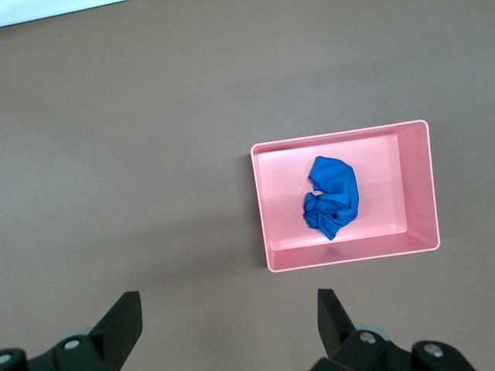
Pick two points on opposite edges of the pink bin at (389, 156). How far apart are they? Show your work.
Real size ≈ 34.0 cm
Opposite edges: (260, 209), (433, 184)
Size in the image = √((433 - 260)² + (209 - 184)²) = 175 px
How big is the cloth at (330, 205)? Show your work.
Real size ≈ 16.0 cm
Opposite edges: (325, 234), (340, 160)
Size in the image = √((340 - 325)² + (234 - 160)²) = 76 px
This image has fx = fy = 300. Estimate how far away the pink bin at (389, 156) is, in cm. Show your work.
Distance = focal length · real size / size in the image = 300 · 34.0 / 175 = 58.3 cm
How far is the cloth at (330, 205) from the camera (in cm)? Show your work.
Distance = focal length · real size / size in the image = 300 · 16.0 / 76 = 63.2 cm
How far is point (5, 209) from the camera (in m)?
0.67
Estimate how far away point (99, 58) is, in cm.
63.4
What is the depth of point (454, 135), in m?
0.63
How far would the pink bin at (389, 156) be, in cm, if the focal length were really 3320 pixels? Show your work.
Distance = focal length · real size / size in the image = 3320 · 34.0 / 175 = 645.0 cm
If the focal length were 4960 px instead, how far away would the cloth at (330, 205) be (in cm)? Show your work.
Distance = focal length · real size / size in the image = 4960 · 16.0 / 76 = 1044.2 cm
